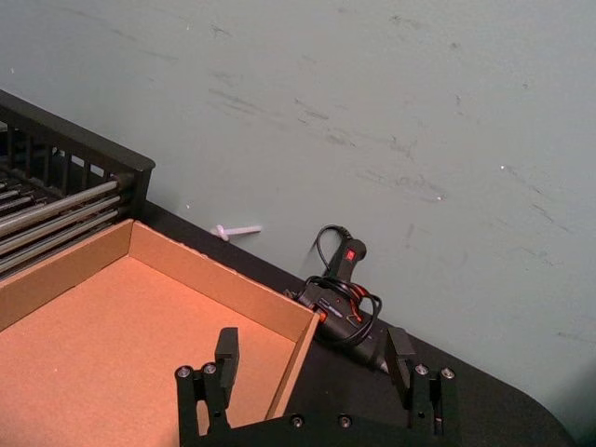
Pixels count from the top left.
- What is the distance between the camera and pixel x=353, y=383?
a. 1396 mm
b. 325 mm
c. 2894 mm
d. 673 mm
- b
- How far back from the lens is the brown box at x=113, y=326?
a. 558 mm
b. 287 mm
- b
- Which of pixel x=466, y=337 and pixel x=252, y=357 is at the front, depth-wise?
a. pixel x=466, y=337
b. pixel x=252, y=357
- b
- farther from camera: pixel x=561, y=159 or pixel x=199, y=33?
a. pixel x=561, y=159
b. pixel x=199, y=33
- b
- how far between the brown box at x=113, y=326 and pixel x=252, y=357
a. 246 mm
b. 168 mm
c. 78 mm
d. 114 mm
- d
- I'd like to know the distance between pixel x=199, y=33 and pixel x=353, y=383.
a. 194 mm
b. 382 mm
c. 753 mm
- b
